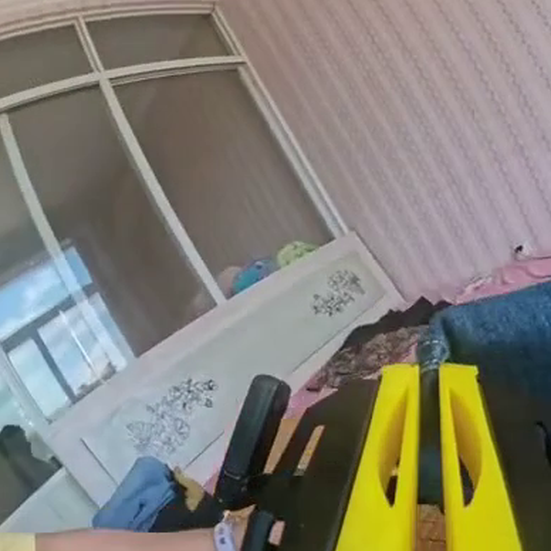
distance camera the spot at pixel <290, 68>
It's about 2.45 m away.
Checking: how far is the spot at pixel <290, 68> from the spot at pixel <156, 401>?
Estimated: 2.03 m.
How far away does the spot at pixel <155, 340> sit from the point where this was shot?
Around 1.87 m.
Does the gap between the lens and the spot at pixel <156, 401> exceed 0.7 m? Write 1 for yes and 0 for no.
1
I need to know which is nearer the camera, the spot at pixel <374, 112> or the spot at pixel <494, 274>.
The spot at pixel <494, 274>, I think.
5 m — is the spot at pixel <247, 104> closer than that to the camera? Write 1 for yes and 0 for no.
1
